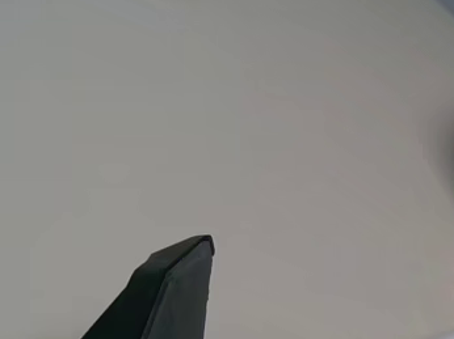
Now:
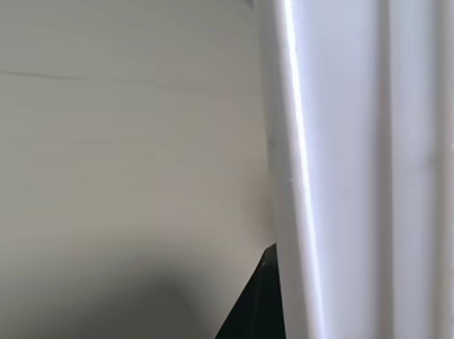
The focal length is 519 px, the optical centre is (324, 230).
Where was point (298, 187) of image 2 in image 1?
moved
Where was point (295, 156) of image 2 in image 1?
moved
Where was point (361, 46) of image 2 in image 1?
out of view
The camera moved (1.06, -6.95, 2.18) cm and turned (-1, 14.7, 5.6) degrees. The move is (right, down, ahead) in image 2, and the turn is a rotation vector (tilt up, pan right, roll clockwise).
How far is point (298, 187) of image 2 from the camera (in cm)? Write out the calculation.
Match in image 1: it moved, so can't triangulate
Estimated depth ~ 6.9 cm
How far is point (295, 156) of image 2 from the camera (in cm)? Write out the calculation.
Match in image 1: it moved, so can't triangulate
Estimated depth ~ 6.8 cm
